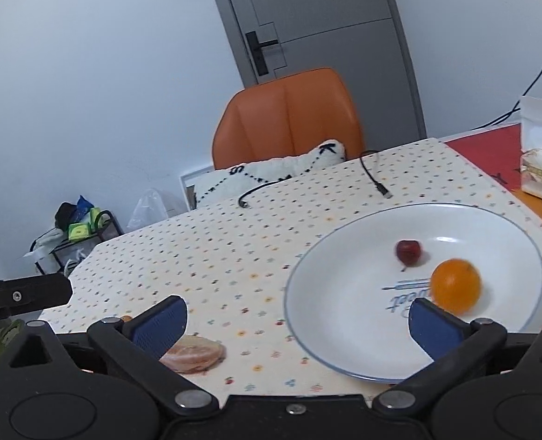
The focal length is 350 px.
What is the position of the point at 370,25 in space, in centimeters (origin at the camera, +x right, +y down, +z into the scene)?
(50.3, -101.7, 155.5)

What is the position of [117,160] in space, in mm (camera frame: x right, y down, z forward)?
(-894, -339, 1860)

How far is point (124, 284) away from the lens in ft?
1.57

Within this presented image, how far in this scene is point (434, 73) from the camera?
1.41 meters

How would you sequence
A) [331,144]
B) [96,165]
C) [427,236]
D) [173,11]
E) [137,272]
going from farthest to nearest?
[96,165] > [173,11] > [331,144] > [137,272] > [427,236]

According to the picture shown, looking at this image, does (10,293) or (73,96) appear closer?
(10,293)

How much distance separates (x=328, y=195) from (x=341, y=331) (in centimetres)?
28.9

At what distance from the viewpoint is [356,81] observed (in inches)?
66.49

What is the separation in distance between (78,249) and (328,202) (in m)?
1.85

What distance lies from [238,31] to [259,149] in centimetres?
89.8

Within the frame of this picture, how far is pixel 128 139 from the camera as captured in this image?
1.81 meters

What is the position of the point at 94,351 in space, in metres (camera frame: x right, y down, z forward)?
(-0.047, 0.034, 0.078)

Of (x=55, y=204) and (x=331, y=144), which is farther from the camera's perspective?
(x=55, y=204)

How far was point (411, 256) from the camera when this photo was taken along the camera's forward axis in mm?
297

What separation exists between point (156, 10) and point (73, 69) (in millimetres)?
585

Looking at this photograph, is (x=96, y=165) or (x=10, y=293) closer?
(x=10, y=293)

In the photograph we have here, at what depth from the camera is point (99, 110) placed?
1.73 m

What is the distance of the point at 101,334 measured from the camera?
79 mm

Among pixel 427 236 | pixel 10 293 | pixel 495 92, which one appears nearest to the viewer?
pixel 10 293

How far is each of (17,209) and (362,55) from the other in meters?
2.41

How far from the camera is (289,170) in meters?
0.96

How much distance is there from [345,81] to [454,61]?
2.085 ft

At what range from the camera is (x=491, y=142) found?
1.641 feet
